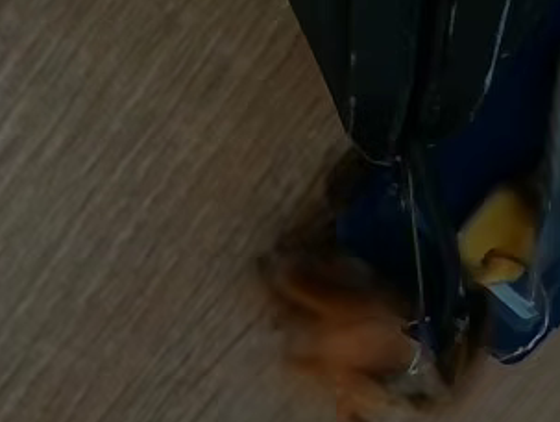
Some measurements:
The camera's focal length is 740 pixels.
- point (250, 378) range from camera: 13.5 cm.
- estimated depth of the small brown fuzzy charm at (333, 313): 13.2 cm.
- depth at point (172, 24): 10.0 cm.
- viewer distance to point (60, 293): 11.3 cm.
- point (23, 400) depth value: 12.0 cm.
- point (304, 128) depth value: 11.5 cm.
